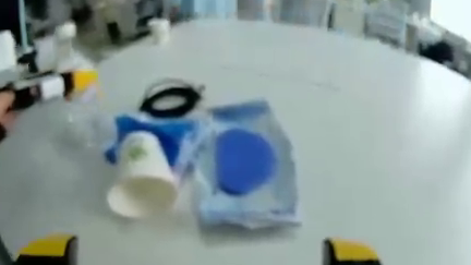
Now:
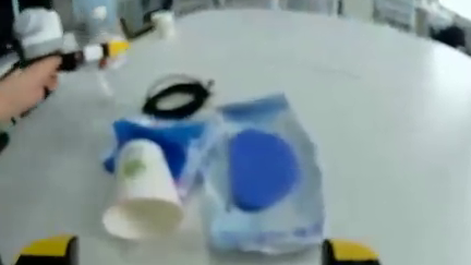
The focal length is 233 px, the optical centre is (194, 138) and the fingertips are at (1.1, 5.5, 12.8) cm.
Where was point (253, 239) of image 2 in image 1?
[235, 216]
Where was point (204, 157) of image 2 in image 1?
[195, 150]
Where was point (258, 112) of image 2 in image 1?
[243, 114]
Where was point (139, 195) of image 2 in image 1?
[141, 173]
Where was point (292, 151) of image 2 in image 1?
[271, 147]
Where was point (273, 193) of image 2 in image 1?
[253, 181]
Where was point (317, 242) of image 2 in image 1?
[291, 221]
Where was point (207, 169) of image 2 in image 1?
[197, 160]
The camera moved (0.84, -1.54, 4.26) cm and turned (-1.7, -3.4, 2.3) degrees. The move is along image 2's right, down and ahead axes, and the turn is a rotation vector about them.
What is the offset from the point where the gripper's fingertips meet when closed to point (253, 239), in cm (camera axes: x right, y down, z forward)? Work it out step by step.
Same point in image 1: (235, 216)
Lens distortion: too large to triangulate
Estimated depth ≈ 17.6 cm
Right of the camera ≈ 4.9 cm
Down from the camera ≈ 8.4 cm
Offset = (right, down, depth) - fingertips = (4.9, 8.4, 17.6) - (1.1, 5.5, 12.8) = (3.8, 2.9, 4.8) cm
Between the fingers? no
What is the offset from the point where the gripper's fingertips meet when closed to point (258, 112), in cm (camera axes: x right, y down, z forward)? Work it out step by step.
Same point in image 1: (243, 114)
Lens distortion: small
Without the rotation = (243, 114) rotated by (1.7, 3.4, -2.3) degrees = (257, 104)
Shift in y = 104 - 112 = -8 px, too small to triangulate
Estimated depth ≈ 30.1 cm
Right of the camera ≈ 8.6 cm
Down from the camera ≈ -3.4 cm
Offset = (right, down, depth) - fingertips = (8.6, -3.4, 30.1) - (1.1, 5.5, 12.8) = (7.5, -8.9, 17.3) cm
Between the fingers? no
